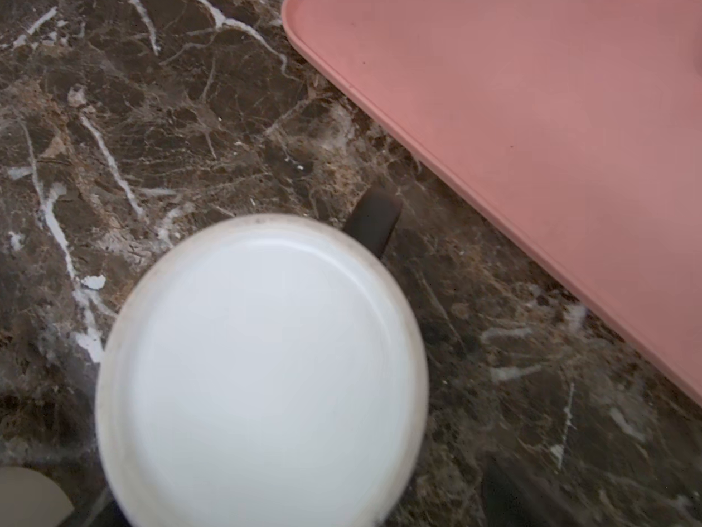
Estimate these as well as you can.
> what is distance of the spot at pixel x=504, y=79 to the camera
Roughly 227 millimetres.
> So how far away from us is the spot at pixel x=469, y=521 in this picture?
Roughly 158 millimetres.
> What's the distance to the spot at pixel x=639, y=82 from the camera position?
Roughly 228 millimetres.
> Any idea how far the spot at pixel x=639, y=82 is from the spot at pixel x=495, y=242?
Roughly 128 millimetres.
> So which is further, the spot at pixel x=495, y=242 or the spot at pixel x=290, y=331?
The spot at pixel x=495, y=242.
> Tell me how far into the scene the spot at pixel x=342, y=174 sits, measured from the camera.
Roughly 207 millimetres.
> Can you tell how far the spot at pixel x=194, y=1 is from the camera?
Roughly 246 millimetres.
